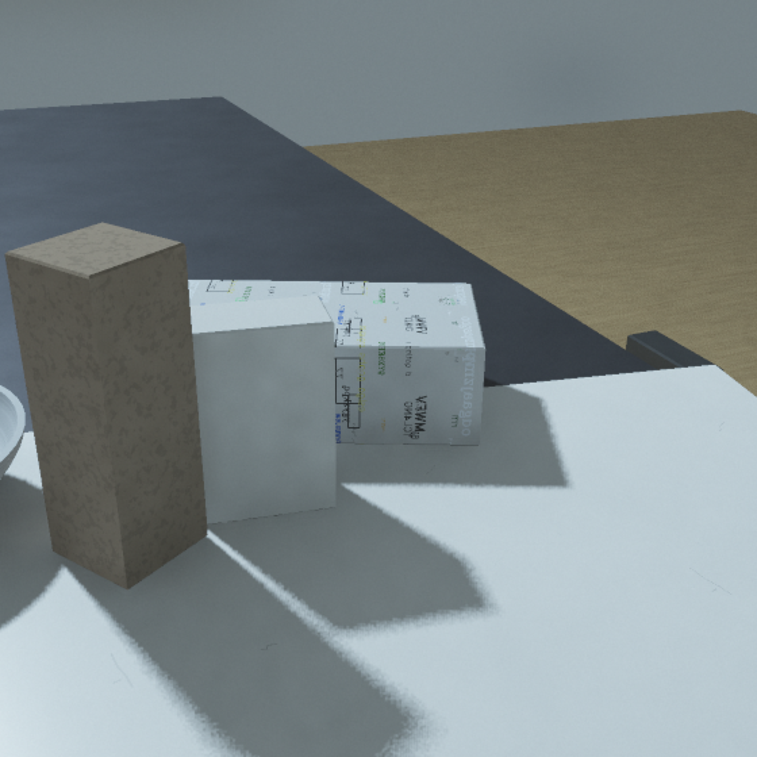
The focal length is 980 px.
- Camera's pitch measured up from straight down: 64 deg
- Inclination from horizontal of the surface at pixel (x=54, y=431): 90 deg
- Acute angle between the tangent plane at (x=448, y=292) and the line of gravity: 90 deg
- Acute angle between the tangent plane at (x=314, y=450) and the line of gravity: 0 deg
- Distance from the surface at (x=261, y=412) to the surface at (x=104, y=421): 7 cm
